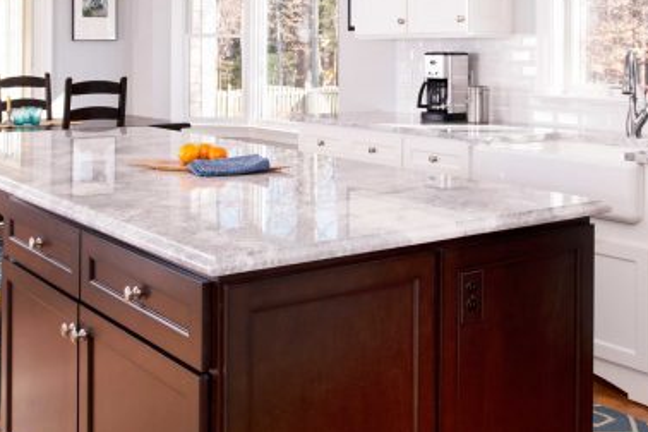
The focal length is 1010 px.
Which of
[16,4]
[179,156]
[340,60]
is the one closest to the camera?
[179,156]

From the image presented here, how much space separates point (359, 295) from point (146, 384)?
46cm

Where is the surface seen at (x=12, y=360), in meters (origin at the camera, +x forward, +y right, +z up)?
(2.80, -0.87, -0.40)

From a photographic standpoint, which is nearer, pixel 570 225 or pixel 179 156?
pixel 570 225

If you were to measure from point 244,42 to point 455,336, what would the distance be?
6.40 meters

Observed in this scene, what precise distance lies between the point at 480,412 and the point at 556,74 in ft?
9.76

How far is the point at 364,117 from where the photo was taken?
558 centimetres

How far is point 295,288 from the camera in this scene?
184cm

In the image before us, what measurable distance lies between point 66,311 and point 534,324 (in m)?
1.08

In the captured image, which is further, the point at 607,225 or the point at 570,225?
the point at 607,225

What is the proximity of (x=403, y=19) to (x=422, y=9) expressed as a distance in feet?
0.51

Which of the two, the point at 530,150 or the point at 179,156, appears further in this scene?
the point at 530,150

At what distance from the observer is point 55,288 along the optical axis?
2.43m

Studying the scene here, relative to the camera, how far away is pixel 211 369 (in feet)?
5.81

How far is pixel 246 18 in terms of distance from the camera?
26.8 feet

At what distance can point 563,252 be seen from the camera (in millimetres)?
2309

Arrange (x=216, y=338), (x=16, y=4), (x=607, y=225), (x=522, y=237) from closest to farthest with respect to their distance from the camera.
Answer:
(x=216, y=338)
(x=522, y=237)
(x=607, y=225)
(x=16, y=4)

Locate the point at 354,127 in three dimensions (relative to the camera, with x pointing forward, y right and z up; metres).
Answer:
(5.00, 0.15, 0.44)

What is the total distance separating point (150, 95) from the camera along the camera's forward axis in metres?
8.84

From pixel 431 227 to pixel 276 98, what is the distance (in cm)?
613

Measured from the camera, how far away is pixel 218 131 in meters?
8.17

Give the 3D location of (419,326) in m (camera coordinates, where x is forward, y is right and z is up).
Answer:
(2.05, 0.19, -0.23)

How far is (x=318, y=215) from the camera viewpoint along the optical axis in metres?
2.12
